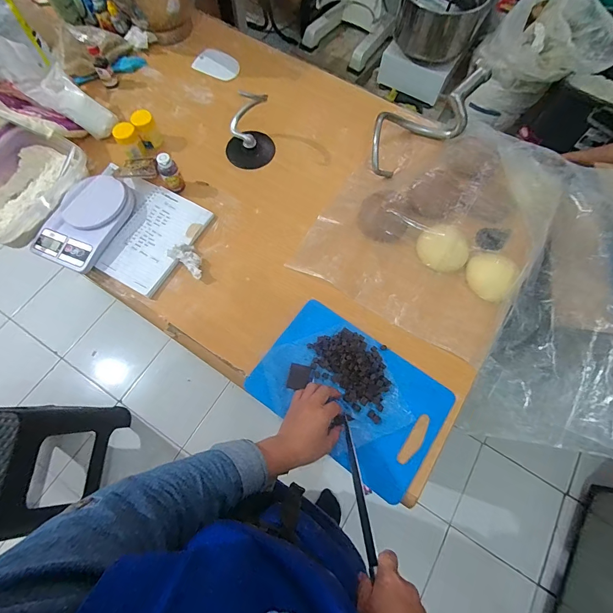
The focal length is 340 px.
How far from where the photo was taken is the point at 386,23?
1757 mm

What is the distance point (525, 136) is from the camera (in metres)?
1.525

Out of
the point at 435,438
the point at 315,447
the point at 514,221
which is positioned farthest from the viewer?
the point at 514,221

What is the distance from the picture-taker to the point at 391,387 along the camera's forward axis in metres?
0.563

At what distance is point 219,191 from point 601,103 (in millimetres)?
1502

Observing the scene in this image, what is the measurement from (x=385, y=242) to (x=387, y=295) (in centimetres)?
10.4

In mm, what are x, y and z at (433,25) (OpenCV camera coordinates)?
(544, -1205, 1436)

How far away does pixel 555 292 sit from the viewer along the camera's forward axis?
2.207 feet

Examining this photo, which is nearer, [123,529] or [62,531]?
[62,531]

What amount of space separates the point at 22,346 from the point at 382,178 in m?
1.496

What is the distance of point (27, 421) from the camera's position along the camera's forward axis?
31.30 inches

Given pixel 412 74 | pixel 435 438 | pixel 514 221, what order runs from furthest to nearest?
pixel 412 74 > pixel 514 221 > pixel 435 438

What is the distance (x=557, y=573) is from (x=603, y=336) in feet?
3.117

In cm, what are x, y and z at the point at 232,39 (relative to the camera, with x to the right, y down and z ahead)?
(-19.7, -70.5, 87.7)

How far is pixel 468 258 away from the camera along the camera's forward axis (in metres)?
0.626

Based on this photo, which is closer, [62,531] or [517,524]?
[62,531]

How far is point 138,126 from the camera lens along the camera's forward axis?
682 millimetres

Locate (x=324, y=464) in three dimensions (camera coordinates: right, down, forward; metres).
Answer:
(0.063, 0.554, 1.190)

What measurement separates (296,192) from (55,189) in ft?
1.571

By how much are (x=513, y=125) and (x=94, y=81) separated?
1667 mm

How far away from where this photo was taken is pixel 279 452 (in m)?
0.453

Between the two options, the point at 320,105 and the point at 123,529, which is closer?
the point at 123,529

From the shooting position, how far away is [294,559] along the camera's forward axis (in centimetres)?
31.7
